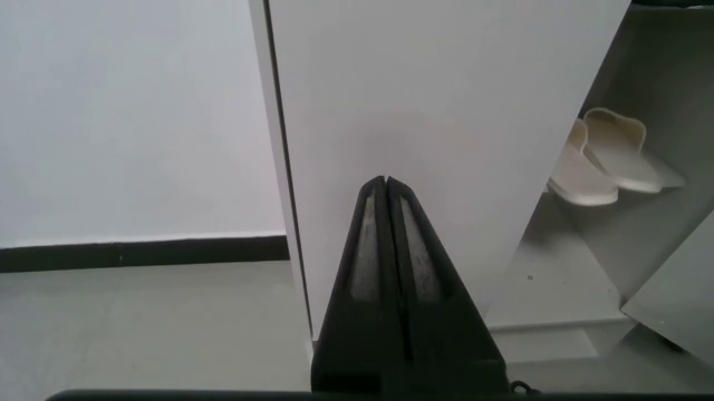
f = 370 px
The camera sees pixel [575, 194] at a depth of 40.6 centimetres.
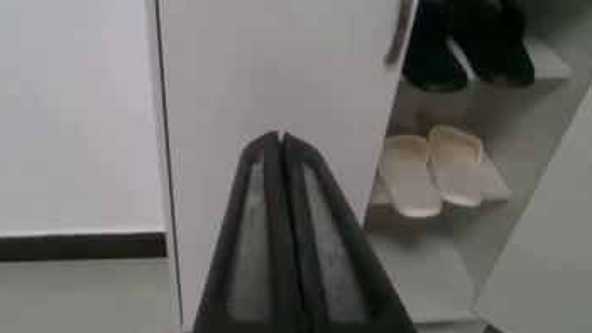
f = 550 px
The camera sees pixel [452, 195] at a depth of 80.9 centimetres.
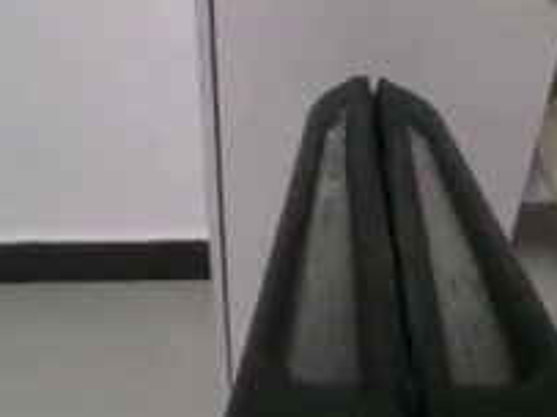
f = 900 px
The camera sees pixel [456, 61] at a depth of 62.4 centimetres.
